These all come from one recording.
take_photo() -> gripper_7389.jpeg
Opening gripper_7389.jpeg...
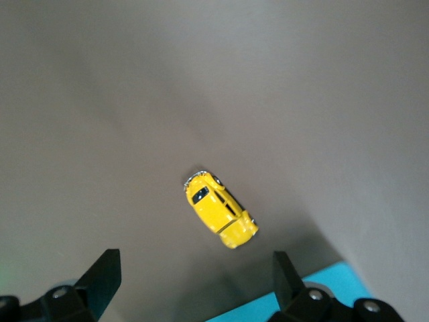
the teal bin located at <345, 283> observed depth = 32.7 centimetres.
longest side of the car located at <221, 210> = 11.0 centimetres.
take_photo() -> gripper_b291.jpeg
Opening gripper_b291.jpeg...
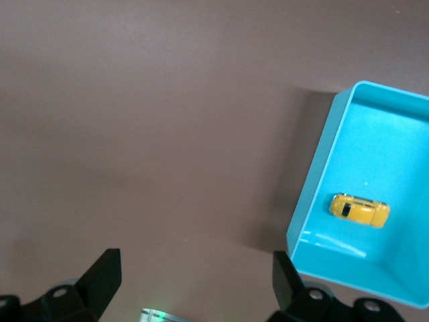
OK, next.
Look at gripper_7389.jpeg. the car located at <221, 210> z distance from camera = 31.3 centimetres.
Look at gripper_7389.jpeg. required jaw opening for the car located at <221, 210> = 4.9 centimetres.
